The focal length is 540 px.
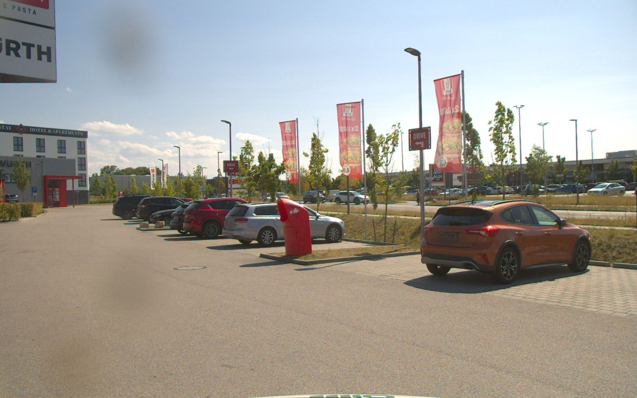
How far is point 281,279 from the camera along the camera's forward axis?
427 inches

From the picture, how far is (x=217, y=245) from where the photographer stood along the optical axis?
19270 millimetres

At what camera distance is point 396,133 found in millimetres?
24913

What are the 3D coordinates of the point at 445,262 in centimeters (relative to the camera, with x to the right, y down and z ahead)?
(232, 121, 1018)

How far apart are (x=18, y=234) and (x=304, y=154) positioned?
15.5 metres

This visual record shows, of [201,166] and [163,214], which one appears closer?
[163,214]

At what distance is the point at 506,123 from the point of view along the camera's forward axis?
18990 mm

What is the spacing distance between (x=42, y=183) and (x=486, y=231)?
77220mm

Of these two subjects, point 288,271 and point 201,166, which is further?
point 201,166

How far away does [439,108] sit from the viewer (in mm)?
23613

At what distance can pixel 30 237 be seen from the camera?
24.8 m

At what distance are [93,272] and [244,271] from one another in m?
3.46

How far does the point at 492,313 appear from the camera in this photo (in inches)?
289

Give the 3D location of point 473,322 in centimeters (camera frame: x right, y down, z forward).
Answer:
(192, 155, 690)

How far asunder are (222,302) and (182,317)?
1.14 metres

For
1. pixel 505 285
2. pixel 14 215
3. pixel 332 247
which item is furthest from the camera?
pixel 14 215

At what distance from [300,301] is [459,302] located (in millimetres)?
2423

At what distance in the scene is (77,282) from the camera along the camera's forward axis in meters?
10.6

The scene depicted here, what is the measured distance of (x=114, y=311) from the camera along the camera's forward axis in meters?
7.62

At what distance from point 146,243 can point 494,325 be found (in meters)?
16.6

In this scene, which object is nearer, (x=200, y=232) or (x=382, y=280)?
(x=382, y=280)

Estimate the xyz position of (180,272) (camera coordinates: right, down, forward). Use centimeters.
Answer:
(-325, 166, 1219)

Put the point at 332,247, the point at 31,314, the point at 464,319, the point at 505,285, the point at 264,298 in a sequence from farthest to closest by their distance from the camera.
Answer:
the point at 332,247, the point at 505,285, the point at 264,298, the point at 31,314, the point at 464,319
